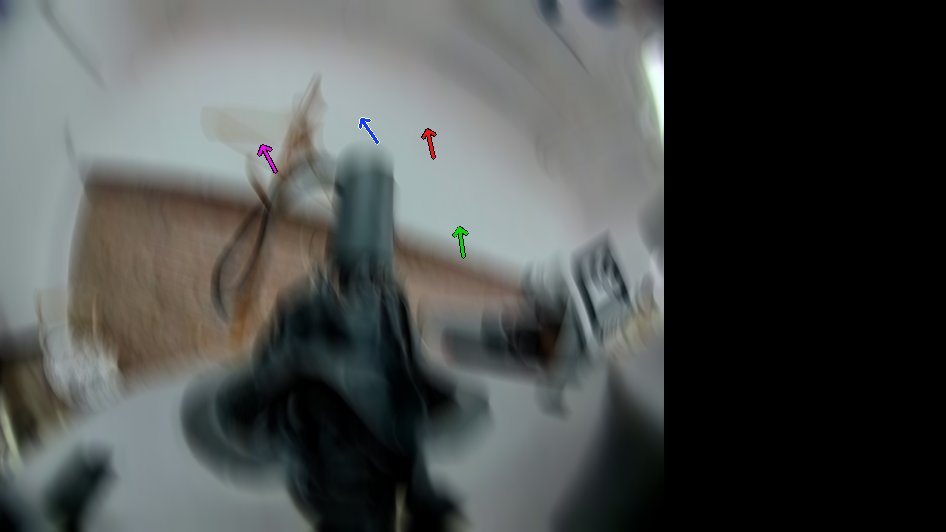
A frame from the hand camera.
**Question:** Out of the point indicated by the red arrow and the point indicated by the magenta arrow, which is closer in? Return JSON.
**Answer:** {"value": "point indicated by the magenta arrow"}

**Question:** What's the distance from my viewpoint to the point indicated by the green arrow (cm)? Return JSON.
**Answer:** {"value_cm": 84}

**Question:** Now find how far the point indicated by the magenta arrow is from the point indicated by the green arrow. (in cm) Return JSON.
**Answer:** {"value_cm": 107}

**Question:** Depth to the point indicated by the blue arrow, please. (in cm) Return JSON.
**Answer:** {"value_cm": 79}

